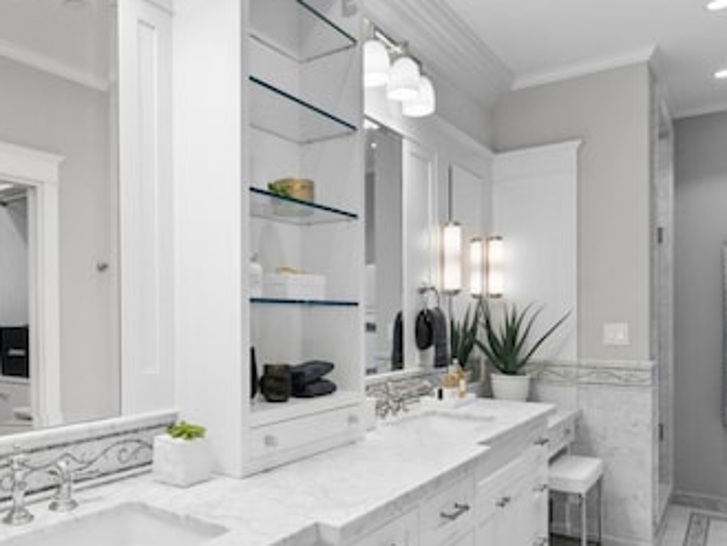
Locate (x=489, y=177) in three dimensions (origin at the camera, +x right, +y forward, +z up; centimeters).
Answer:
(69, 391, 53)

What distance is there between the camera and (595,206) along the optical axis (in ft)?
12.2

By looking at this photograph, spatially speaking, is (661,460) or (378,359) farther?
(661,460)

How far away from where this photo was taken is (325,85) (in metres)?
2.13

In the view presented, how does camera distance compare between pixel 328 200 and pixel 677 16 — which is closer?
pixel 328 200

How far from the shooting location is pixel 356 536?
126cm

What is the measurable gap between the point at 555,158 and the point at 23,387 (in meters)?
3.24

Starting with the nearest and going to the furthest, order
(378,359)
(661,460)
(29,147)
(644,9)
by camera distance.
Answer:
1. (29,147)
2. (378,359)
3. (644,9)
4. (661,460)

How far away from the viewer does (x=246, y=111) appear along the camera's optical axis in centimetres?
157

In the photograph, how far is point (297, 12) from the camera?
7.05 feet

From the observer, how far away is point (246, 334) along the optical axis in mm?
1531

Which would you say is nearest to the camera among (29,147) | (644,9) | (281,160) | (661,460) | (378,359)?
(29,147)

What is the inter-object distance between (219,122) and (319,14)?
2.26 ft

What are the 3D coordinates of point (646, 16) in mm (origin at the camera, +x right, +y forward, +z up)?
(1249, 3321, 1159)

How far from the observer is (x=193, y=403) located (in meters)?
1.55

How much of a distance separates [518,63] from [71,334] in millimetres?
3099

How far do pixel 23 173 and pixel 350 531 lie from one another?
1.03m

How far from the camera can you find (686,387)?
4618 millimetres

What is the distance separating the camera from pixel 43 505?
1.18m

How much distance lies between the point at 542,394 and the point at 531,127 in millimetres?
1541

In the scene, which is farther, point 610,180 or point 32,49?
point 610,180

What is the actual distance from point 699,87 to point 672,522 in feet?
8.71

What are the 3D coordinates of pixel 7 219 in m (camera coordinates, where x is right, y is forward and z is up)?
(-0.77, 1.25, 0.12)
